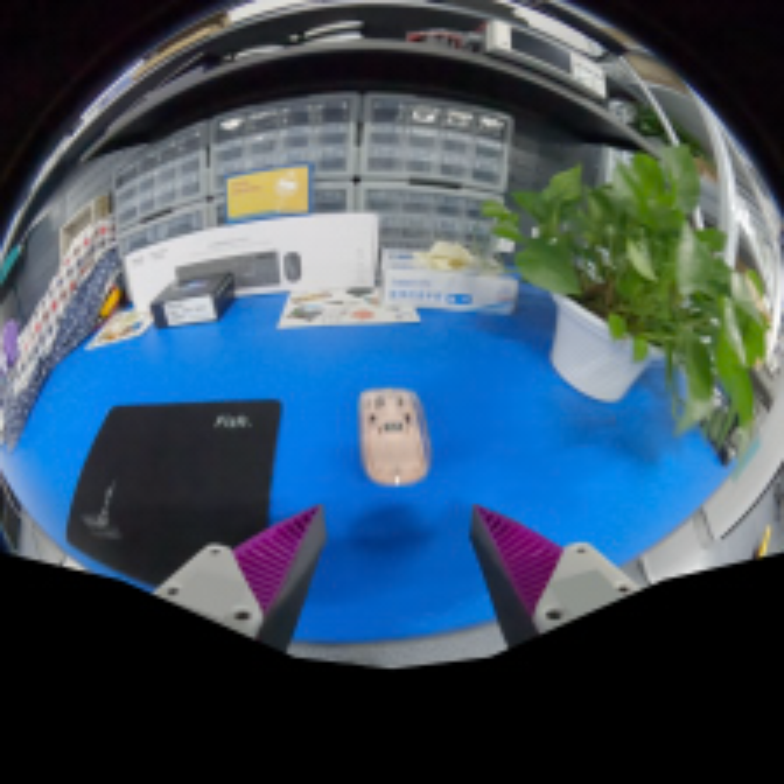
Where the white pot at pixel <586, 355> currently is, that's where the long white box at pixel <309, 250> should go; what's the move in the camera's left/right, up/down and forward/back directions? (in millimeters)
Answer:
right by 374 mm, down by 198 mm, back by 159 mm
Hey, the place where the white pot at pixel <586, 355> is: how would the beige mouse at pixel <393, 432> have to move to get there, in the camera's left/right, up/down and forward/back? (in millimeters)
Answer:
right by 232 mm, up by 78 mm, forward by 54 mm
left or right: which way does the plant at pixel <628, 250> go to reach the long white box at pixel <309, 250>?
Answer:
left
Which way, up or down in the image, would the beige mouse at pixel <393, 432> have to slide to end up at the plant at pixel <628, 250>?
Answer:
up
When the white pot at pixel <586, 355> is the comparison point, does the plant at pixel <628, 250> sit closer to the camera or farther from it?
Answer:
closer
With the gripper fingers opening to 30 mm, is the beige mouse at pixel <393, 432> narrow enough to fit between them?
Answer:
no
